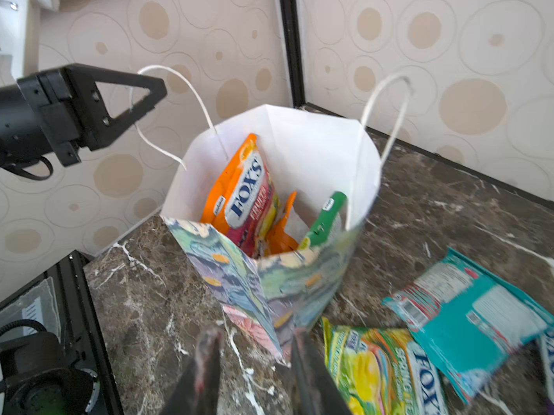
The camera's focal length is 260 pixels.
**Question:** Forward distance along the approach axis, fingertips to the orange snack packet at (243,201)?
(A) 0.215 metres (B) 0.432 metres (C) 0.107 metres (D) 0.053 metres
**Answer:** A

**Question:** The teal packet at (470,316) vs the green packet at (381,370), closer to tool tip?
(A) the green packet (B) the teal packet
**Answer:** A

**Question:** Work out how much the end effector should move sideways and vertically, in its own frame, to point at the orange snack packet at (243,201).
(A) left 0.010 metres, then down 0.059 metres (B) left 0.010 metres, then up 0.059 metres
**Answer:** A

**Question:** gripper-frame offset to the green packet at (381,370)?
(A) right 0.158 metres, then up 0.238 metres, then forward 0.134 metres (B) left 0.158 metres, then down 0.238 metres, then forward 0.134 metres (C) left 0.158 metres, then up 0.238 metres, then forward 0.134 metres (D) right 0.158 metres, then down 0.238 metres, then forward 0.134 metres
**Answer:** D

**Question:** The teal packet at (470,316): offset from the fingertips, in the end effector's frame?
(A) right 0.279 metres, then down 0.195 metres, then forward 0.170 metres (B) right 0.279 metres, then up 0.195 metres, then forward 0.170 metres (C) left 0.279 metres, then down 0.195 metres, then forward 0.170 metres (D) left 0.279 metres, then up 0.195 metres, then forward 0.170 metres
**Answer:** A

